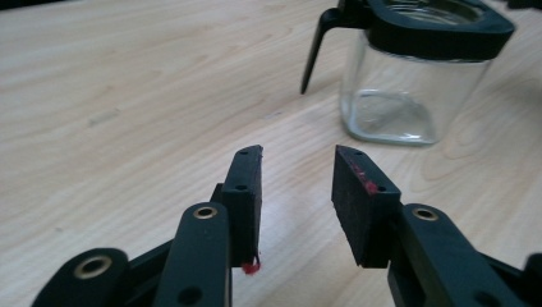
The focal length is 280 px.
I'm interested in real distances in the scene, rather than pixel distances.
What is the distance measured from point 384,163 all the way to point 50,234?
0.647 ft

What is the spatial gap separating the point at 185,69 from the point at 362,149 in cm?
17.4

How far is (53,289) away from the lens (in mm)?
49

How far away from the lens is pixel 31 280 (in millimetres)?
126

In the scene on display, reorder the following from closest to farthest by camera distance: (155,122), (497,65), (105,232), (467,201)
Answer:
(105,232), (467,201), (155,122), (497,65)

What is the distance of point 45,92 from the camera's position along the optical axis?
0.226 metres

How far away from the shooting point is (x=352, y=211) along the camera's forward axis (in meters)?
0.087

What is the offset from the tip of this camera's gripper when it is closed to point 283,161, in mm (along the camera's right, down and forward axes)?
(-2, -2, 69)

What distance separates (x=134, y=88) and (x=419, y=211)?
0.772 ft

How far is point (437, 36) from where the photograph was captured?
0.138 m

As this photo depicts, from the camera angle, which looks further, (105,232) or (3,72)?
(3,72)

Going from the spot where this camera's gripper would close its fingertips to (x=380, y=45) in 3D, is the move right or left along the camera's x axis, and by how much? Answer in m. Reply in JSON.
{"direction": "right", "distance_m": 0.049}

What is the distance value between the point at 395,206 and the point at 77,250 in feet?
0.486

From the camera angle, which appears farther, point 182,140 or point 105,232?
point 182,140

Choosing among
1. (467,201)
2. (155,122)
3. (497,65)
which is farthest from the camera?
(497,65)

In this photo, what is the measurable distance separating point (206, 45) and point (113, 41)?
0.326ft

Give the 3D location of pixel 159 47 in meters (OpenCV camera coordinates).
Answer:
(-0.116, -0.110, 0.286)

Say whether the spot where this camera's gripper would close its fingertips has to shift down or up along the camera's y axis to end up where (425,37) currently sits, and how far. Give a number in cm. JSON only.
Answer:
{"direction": "up", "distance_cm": 6.6}

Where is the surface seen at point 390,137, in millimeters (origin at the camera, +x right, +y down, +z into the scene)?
(82, -11, 192)

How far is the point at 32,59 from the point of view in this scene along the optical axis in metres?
0.260

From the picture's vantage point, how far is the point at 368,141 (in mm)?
199

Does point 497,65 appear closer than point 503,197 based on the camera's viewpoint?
No

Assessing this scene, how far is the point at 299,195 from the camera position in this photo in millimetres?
165

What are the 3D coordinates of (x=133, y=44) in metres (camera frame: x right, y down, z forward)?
(-0.145, -0.115, 0.290)

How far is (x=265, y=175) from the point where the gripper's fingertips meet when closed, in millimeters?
62

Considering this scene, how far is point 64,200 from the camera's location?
0.156m

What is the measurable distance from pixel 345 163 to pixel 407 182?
102mm
